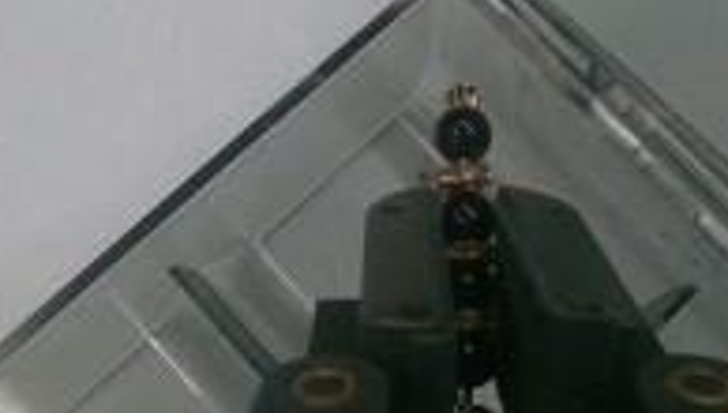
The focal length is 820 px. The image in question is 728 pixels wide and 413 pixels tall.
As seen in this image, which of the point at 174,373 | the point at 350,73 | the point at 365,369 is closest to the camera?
the point at 365,369

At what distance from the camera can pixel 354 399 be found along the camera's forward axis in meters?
0.07

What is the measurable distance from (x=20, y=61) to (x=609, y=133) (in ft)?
0.39

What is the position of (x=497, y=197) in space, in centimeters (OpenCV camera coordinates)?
(1.6, -0.1, 9.8)

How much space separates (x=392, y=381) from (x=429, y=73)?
0.321 ft

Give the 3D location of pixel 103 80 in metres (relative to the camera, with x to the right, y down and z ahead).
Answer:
(-0.053, -0.025, 0.165)

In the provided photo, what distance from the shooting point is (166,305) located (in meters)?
0.15

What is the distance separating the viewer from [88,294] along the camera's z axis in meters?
0.12

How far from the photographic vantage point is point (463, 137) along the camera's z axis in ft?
0.33

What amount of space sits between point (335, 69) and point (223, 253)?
49 millimetres

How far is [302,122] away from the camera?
0.407 ft

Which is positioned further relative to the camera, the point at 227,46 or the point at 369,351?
the point at 227,46

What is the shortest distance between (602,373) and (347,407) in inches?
0.93

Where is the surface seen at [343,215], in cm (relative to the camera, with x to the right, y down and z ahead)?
(-0.4, 0.2, 15.6)

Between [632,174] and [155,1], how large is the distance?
0.10m

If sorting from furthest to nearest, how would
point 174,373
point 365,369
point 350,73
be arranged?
point 174,373
point 350,73
point 365,369

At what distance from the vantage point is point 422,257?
3.36 inches

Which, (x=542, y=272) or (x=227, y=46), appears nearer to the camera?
(x=542, y=272)

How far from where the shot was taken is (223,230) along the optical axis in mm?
139

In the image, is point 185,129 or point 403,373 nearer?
point 403,373

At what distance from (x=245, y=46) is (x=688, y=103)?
90 mm

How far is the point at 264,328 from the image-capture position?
0.495 ft

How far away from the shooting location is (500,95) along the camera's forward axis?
155mm
